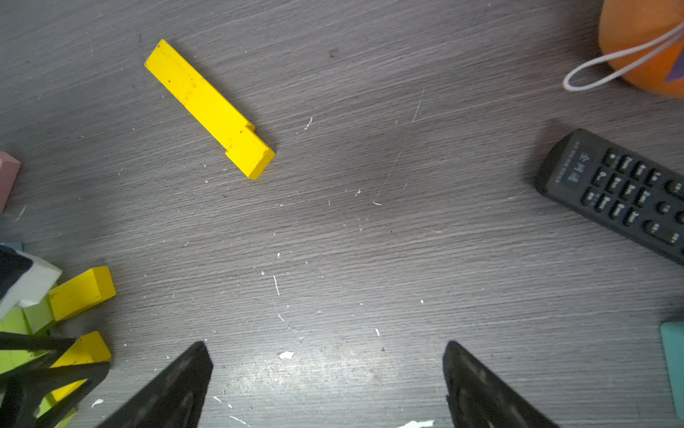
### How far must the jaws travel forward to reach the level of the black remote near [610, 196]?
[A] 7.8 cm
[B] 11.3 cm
A

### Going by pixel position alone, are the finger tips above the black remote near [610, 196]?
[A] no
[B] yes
A

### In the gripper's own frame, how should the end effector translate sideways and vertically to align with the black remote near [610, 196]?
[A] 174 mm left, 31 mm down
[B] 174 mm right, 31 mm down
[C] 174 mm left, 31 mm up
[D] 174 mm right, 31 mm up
D

